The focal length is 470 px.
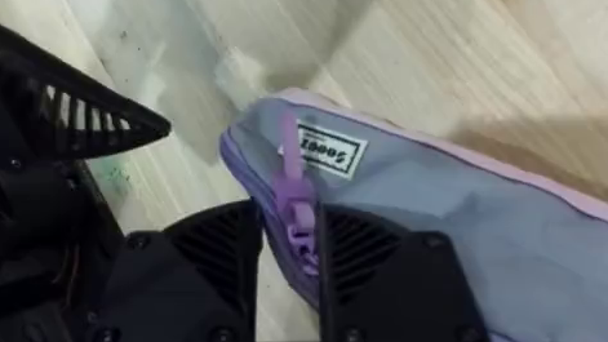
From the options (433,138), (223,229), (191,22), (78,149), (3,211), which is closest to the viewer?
(223,229)

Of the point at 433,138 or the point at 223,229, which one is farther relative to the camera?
the point at 433,138

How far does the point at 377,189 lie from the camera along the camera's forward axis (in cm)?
22.3

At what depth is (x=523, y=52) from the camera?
0.782 ft

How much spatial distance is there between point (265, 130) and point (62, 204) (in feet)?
0.602

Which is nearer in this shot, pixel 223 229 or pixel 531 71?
pixel 223 229

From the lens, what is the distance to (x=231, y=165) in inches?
9.00

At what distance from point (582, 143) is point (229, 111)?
7.81 inches

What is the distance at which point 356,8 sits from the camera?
26.9 cm

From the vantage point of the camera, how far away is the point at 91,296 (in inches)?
13.75

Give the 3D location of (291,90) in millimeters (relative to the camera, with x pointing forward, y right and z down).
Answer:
(266, -8, -45)

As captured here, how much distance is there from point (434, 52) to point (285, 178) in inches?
4.30

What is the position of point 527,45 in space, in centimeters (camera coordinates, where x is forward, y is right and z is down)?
(23.7, 11.0, -6.2)

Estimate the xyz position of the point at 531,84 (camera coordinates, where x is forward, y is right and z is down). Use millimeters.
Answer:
(238, 112, -43)

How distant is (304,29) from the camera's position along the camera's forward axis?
28.2 cm

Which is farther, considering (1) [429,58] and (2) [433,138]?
(1) [429,58]

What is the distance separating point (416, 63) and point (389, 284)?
0.165 metres

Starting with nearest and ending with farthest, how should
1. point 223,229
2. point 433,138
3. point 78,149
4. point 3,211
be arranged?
point 223,229
point 78,149
point 433,138
point 3,211

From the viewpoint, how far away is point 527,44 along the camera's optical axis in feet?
0.778

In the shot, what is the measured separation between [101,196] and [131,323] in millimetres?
268

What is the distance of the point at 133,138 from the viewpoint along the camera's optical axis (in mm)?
217

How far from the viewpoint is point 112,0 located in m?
0.338

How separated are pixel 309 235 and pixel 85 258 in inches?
8.72
